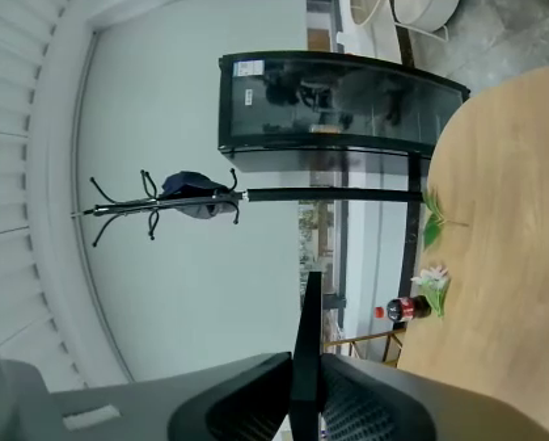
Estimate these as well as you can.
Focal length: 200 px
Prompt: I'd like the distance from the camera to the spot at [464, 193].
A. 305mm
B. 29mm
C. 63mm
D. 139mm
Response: A

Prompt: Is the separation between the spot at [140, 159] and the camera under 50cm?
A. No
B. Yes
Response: A

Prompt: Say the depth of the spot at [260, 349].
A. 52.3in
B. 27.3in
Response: A

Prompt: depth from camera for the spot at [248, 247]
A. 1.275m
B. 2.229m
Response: A

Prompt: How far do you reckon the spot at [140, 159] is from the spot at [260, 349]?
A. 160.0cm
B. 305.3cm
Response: A

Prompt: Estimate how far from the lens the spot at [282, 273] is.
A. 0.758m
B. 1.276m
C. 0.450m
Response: B

